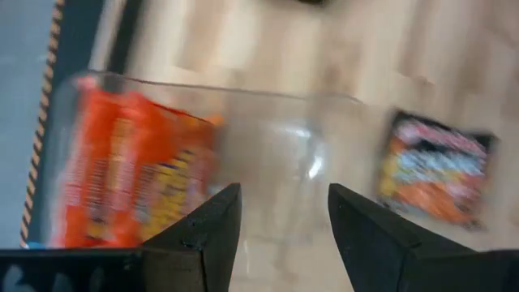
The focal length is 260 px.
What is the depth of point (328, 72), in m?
0.309
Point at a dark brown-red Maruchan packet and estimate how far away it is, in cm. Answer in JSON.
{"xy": [433, 178], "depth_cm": 29.2}
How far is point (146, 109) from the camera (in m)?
0.210
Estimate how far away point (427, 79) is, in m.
0.308
